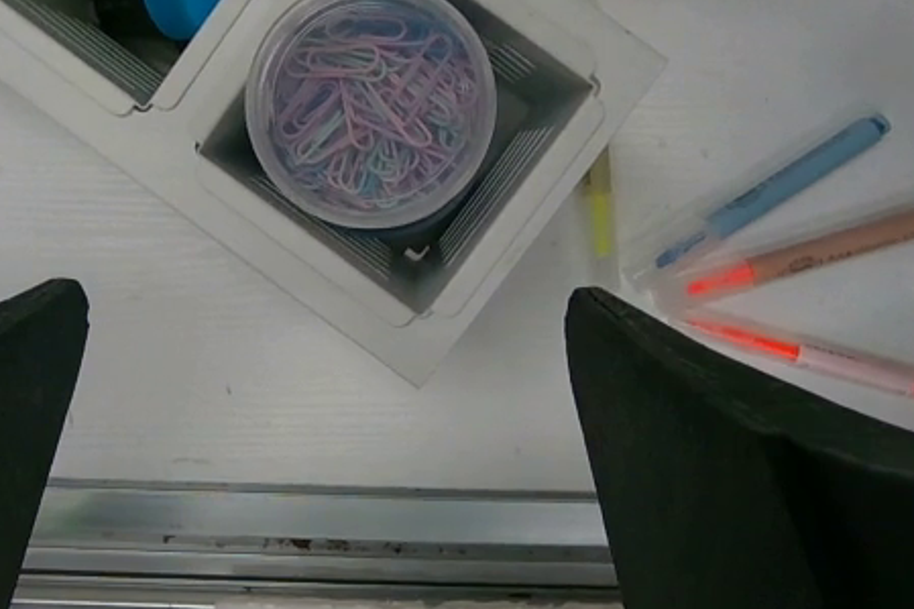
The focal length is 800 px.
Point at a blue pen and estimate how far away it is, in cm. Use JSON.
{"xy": [862, 133], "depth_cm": 31.4}
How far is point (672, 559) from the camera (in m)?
0.100
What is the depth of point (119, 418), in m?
0.348
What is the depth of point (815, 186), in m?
0.323
